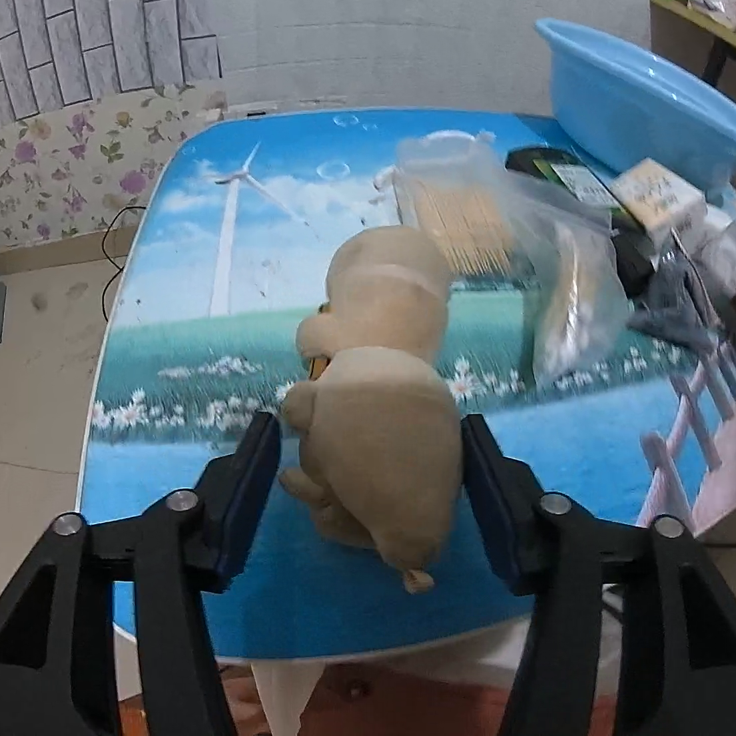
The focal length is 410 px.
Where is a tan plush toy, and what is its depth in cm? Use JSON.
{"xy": [380, 473], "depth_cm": 8.6}
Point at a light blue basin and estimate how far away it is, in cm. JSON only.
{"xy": [621, 100], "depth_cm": 22.2}
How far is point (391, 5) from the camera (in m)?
0.574
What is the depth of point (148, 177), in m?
0.792
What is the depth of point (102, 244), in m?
0.899
